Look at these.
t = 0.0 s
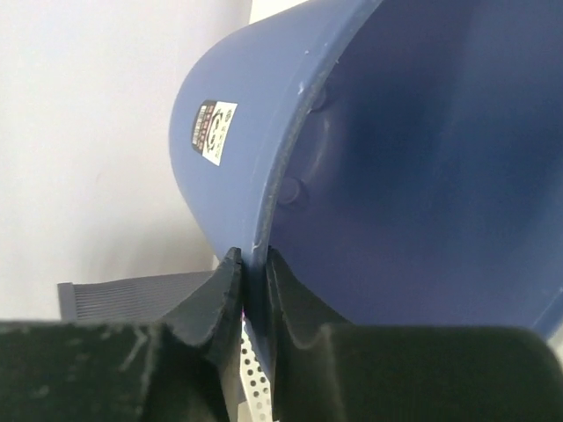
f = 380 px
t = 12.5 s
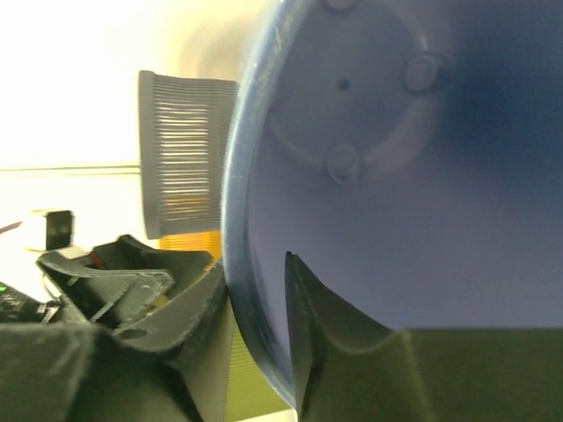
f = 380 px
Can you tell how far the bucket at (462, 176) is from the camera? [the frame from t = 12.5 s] Roughly 20.0 centimeters.
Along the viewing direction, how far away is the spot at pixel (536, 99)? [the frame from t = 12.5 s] Around 18.0 centimeters.
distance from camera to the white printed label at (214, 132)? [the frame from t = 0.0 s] I'd estimate 14.6 centimeters.
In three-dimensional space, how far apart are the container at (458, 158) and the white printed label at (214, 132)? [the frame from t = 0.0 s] Estimated: 14.5 centimeters.
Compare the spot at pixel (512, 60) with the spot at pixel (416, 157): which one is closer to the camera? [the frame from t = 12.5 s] The spot at pixel (512, 60) is closest.
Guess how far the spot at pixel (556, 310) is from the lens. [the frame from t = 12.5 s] The depth is 18.4 centimeters.
